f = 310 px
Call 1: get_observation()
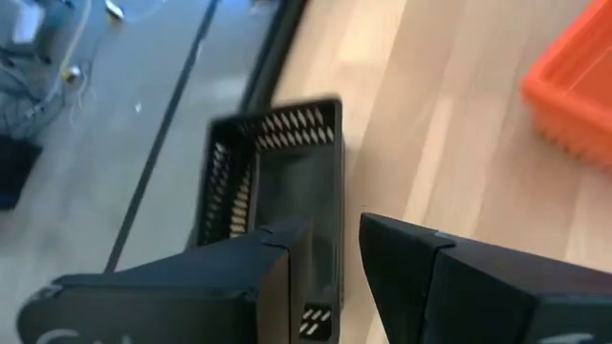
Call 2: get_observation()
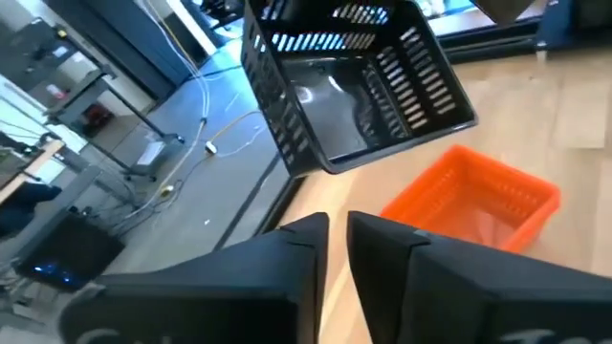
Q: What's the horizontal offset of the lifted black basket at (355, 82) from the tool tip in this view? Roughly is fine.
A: 3 centimeters right
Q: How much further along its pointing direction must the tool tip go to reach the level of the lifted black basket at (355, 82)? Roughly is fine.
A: 17 centimeters
